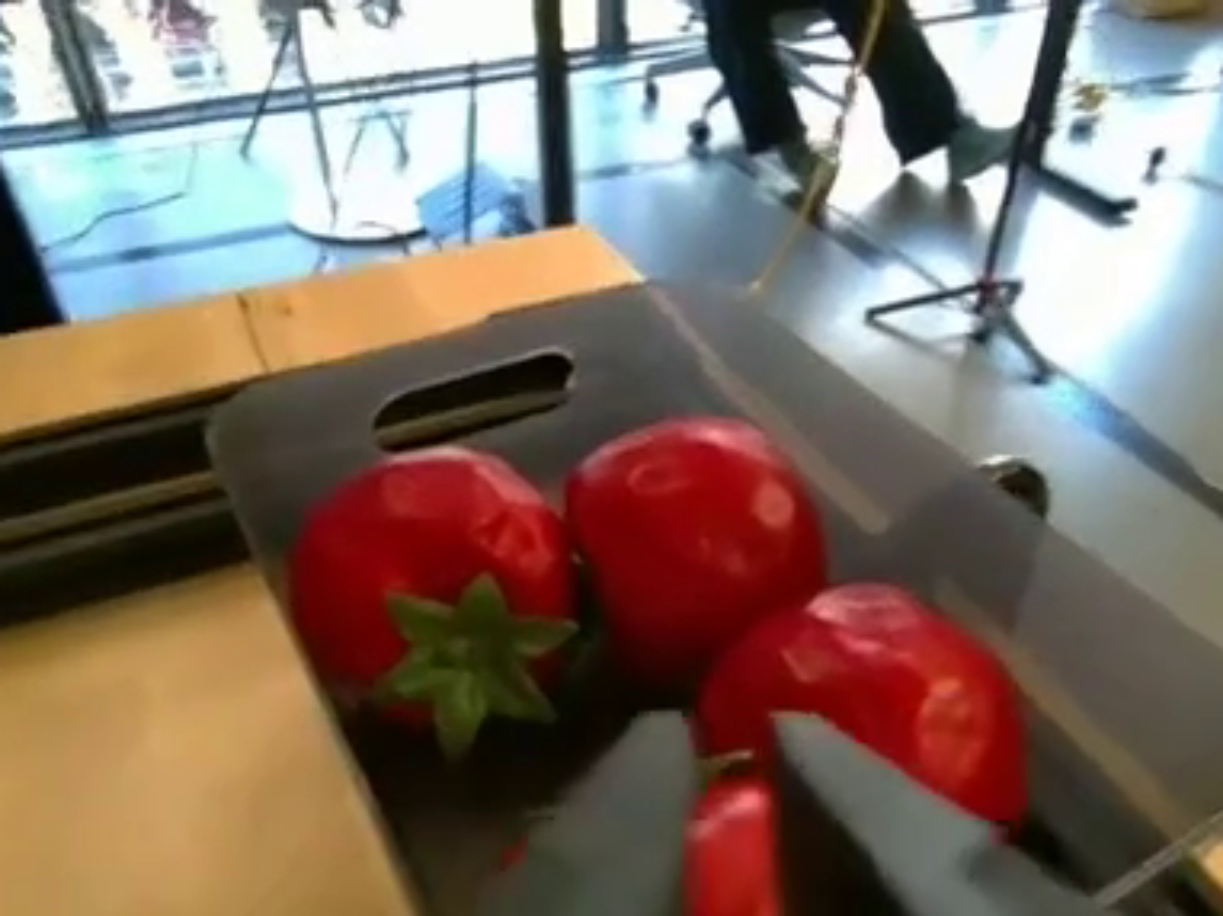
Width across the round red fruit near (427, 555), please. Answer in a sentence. Width-wise, the round red fruit near (427, 555) comes in at 63 millimetres.
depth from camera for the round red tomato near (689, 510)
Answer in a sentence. From the viewpoint of this photo, the round red tomato near (689, 510) is 234 millimetres away.
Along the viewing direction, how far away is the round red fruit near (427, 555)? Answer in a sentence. The camera is separated from the round red fruit near (427, 555) by 228 millimetres.
